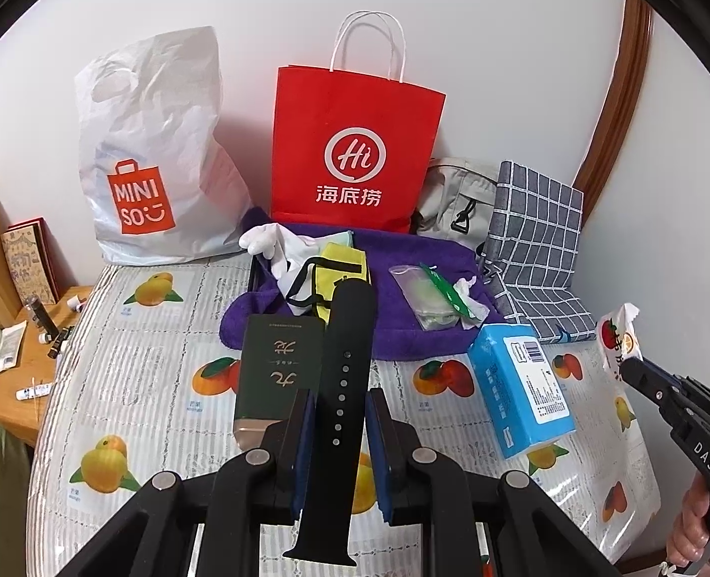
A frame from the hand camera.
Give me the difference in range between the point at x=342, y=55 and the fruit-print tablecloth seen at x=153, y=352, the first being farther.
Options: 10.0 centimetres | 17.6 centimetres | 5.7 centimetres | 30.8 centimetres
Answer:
10.0 centimetres
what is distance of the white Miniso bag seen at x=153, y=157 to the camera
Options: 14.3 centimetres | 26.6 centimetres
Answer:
26.6 centimetres
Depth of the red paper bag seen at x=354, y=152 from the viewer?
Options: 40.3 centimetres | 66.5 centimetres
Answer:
40.3 centimetres
